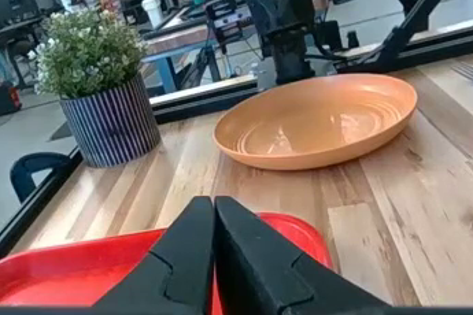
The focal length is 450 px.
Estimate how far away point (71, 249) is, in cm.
45.7
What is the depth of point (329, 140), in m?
0.55
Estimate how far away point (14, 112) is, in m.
5.11
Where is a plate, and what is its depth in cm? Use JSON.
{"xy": [320, 121], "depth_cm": 60.5}
